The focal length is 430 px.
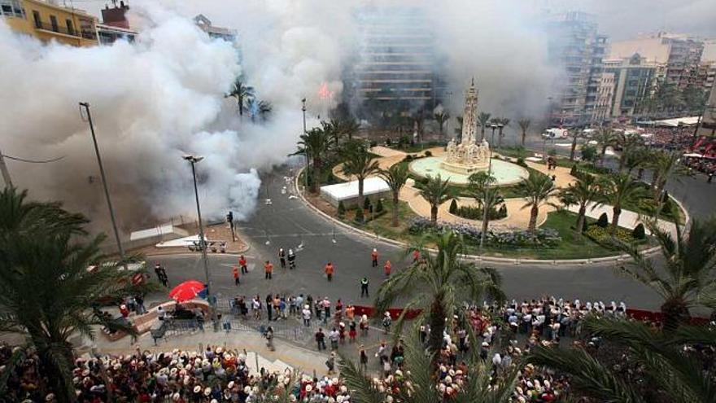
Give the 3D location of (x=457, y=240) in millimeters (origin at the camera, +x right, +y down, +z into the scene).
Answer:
(2807, 1100, 12172)

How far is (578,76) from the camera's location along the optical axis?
79.4 metres

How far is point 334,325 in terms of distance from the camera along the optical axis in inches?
664

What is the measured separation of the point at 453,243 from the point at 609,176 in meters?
29.7

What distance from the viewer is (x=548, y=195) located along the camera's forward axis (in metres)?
25.9

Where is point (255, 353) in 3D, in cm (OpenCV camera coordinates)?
(-339, 505, 1434)

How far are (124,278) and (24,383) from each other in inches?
161

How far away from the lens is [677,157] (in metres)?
28.8

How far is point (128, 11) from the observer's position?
58562 millimetres

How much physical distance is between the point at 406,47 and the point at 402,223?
5824 cm

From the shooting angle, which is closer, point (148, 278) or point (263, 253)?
point (148, 278)

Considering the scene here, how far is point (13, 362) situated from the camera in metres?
9.45

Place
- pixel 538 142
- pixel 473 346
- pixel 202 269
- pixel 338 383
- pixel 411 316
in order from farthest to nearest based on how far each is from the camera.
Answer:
pixel 538 142, pixel 202 269, pixel 411 316, pixel 338 383, pixel 473 346

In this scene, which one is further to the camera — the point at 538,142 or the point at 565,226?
the point at 538,142

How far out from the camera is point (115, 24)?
5844 centimetres

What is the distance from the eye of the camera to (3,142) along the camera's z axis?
23688 mm

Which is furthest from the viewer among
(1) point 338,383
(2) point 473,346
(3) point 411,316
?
(3) point 411,316

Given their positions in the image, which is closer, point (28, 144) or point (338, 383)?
point (338, 383)

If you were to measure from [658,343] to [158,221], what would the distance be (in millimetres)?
27344

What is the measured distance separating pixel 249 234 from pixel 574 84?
74397 millimetres

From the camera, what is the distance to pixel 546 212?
30.3 metres

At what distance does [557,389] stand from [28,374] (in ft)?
49.9

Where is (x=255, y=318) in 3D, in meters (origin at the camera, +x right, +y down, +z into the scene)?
(-4.14, 4.75, 17.52)
